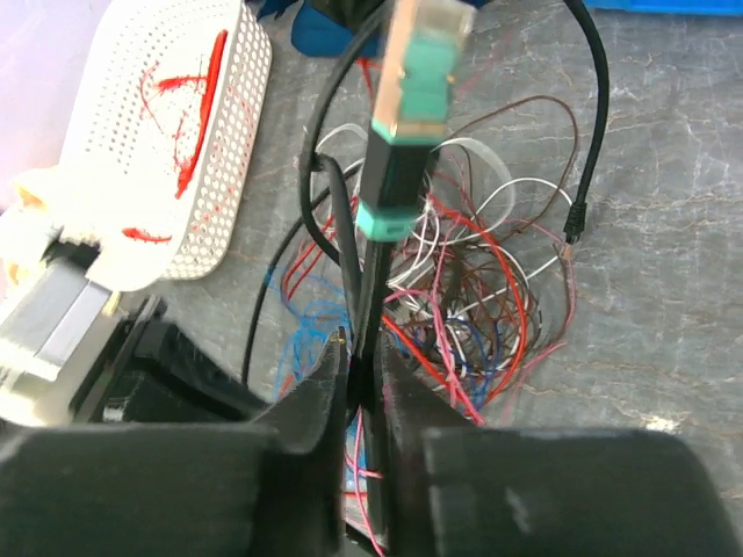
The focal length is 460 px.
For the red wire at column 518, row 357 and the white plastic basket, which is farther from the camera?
white plastic basket
